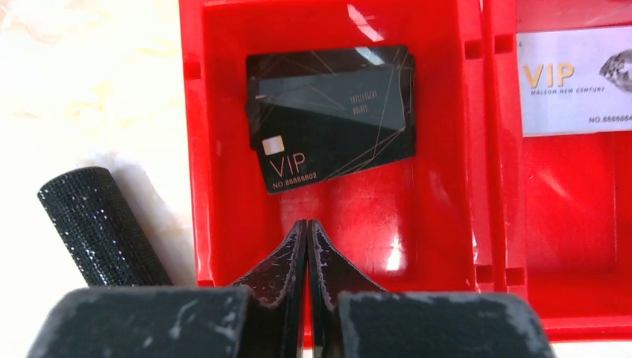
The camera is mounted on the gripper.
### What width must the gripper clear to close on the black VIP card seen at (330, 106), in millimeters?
90

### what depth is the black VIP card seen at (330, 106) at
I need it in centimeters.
17.7

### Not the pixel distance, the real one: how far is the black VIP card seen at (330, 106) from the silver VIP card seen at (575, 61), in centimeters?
13.2

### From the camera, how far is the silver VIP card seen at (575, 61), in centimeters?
16.8

